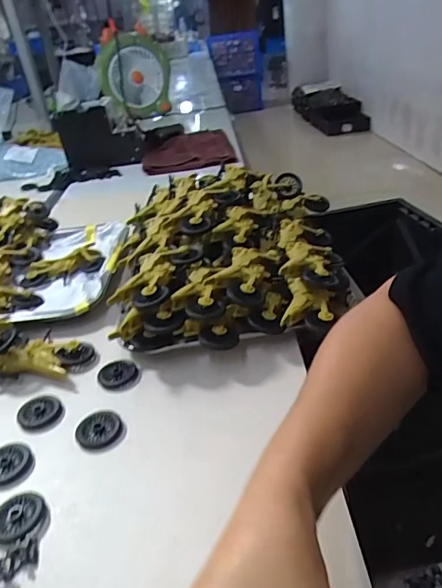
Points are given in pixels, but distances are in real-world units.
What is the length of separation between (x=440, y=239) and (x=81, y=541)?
97.9cm

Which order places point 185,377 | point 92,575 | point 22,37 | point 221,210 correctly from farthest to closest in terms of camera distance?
point 22,37, point 221,210, point 185,377, point 92,575

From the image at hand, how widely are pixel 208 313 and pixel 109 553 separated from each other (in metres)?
0.208

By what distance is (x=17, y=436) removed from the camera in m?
0.389

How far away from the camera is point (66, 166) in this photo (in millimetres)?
1151

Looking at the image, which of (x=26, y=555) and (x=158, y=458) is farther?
(x=158, y=458)

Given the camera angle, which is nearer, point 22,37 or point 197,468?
point 197,468

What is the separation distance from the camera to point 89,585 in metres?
0.278

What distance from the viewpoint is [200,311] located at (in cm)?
42.8

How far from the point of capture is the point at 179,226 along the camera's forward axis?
21.61 inches

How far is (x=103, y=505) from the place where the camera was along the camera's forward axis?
32.3 cm

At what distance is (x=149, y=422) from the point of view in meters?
0.388

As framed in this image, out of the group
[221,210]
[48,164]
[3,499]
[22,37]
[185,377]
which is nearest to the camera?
[3,499]

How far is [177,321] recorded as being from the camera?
426 mm

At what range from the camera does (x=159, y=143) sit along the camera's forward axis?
1.199 meters

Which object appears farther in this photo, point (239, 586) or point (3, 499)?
point (3, 499)

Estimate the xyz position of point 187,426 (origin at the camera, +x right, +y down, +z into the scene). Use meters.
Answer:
(-0.028, 0.112, 0.382)

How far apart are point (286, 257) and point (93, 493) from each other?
304 mm

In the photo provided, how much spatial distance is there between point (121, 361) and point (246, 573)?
30.1 centimetres

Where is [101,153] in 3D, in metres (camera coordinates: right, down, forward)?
(-0.310, -0.365, 1.172)

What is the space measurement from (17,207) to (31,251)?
0.309 ft

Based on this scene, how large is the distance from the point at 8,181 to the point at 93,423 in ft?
3.249

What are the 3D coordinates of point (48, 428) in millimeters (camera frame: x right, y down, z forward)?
(-150, 117, 393)
